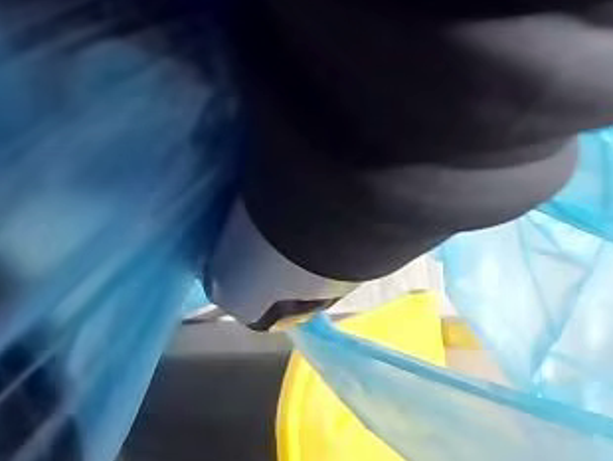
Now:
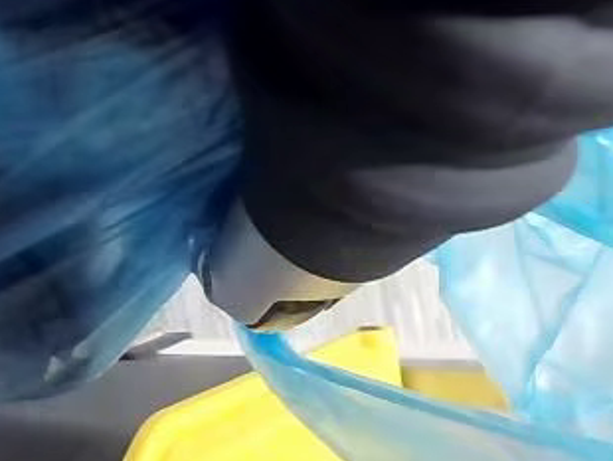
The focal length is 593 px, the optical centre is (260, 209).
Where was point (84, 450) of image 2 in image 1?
[241, 370]
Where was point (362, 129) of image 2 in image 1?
on the gripper
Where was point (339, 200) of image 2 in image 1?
on the gripper
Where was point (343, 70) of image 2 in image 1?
on the gripper
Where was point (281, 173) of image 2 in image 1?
on the gripper
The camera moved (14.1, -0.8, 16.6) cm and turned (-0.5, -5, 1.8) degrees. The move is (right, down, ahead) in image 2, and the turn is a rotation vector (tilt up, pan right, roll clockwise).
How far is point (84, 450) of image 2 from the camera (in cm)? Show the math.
Match in image 1: (241, 370)
Lens distortion: small
Without the rotation = (241, 370) rotated by (0.5, 5, -1.8) degrees = (298, 364)
Shift in x = 298 − 84 = 214 px
Pixels from centre = 298 − 260 = 38 px
Depth = (focal length × move right − pixels from centre × move ahead) ÷ shift = (593 × 14.1 − 38 × 16.6) ÷ 214 = (8361.3 − 630.8) ÷ 214 = 7730.5 ÷ 214 = 36.1 cm
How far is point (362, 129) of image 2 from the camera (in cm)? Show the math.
Match in image 1: it moves with the camera, so can't triangulate
Estimated depth ≈ 6.8 cm
